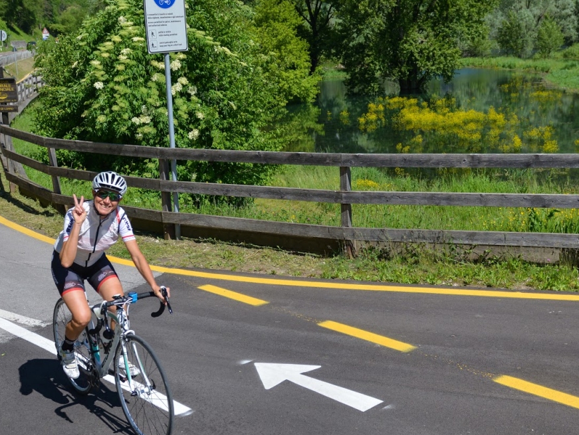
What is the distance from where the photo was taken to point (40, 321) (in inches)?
295

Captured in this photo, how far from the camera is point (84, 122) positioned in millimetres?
15088

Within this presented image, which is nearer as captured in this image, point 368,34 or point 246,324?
point 246,324

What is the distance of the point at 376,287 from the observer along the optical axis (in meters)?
7.98

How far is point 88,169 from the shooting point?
607 inches

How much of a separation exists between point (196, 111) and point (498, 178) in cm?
1179

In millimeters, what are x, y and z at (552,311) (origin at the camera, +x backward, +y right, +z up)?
(-6941, 2636, -946)

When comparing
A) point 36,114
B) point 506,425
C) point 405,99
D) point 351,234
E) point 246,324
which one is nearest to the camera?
point 506,425

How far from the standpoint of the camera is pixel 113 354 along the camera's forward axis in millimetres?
5059

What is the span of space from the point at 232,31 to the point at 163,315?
31.8ft

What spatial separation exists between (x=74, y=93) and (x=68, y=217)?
9972mm

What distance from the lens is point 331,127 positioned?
39960mm

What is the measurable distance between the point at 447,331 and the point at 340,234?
267 centimetres

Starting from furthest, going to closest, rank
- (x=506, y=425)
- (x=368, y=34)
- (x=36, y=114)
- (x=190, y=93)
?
(x=368, y=34)
(x=36, y=114)
(x=190, y=93)
(x=506, y=425)

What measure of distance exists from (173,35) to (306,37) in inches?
2146

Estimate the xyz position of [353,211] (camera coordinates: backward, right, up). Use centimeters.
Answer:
(-1101, 101, 9)

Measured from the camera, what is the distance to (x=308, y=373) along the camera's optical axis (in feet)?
19.1

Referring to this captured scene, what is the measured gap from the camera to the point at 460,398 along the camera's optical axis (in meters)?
5.24

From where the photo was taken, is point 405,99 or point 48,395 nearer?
point 48,395

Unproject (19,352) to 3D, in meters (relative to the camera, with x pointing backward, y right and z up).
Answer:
(-6.71, -2.56, -1.29)

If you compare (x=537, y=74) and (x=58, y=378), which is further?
(x=537, y=74)

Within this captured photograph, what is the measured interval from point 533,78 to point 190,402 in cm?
6737

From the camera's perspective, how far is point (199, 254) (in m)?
9.72
